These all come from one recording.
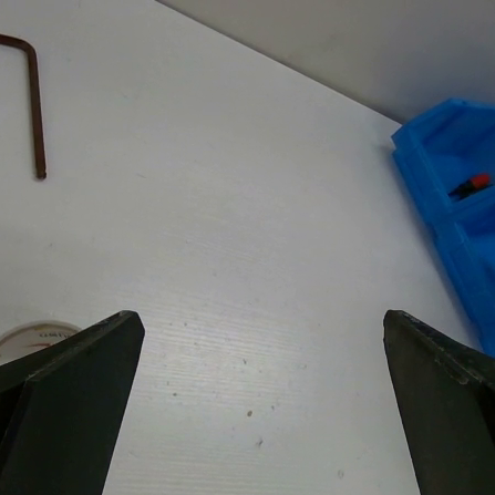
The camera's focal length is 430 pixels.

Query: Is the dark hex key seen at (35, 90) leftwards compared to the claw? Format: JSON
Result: {"result": true}
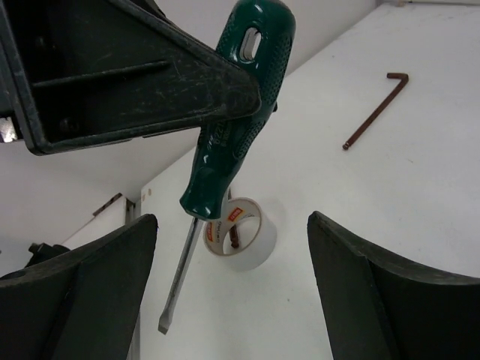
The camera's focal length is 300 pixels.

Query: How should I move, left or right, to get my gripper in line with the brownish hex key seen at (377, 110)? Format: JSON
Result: {"result": "right"}
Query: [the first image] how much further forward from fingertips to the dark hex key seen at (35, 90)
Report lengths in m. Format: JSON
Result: {"result_m": 0.305}
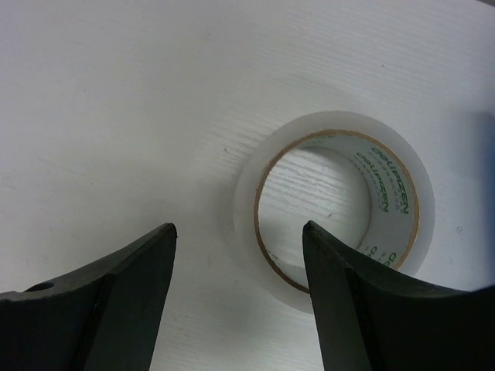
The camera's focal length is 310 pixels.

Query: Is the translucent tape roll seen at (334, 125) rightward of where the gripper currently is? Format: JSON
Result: {"result": true}
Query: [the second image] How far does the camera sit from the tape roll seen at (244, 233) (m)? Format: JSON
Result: {"result_m": 0.425}
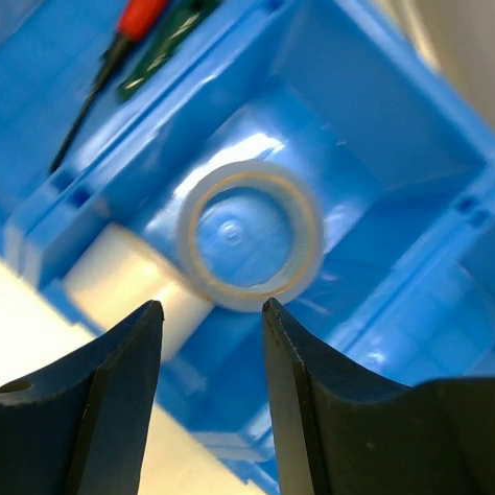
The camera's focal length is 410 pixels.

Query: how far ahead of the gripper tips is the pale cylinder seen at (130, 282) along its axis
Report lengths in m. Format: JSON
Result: {"result_m": 0.052}
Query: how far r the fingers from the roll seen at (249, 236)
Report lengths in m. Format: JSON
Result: {"result_m": 0.167}
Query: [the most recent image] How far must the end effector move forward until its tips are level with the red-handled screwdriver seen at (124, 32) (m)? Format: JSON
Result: {"result_m": 0.231}
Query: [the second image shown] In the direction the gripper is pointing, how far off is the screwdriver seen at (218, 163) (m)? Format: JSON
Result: {"result_m": 0.010}
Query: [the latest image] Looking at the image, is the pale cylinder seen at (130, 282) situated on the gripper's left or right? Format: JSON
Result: {"result": "left"}
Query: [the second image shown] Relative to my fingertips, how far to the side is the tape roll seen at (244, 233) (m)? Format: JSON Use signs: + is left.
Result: {"left_m": -0.010}
